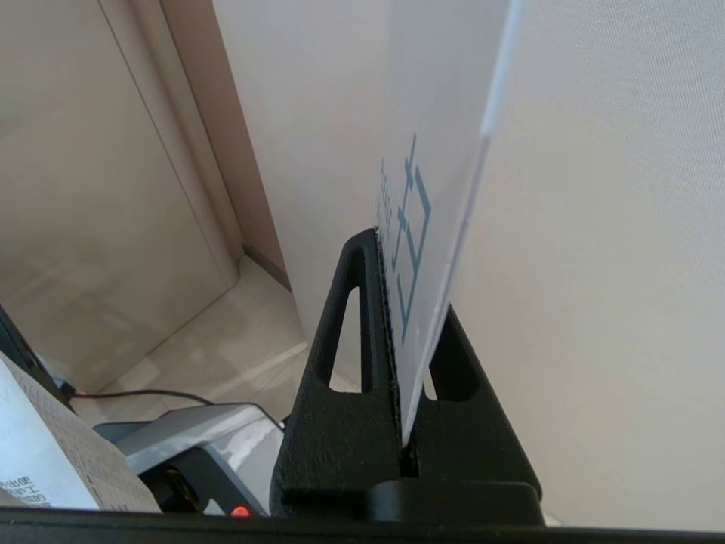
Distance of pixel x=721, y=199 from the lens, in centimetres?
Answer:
Estimated at 30.8 cm.
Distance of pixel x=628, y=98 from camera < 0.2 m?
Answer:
Nope.
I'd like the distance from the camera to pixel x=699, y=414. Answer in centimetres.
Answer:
I'd estimate 45.1 cm.
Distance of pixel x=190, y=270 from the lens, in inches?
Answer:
I'd estimate 41.8 in.
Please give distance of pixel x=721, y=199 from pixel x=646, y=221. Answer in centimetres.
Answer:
I'd say 4.9 cm.
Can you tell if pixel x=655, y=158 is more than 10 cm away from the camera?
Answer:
Yep.
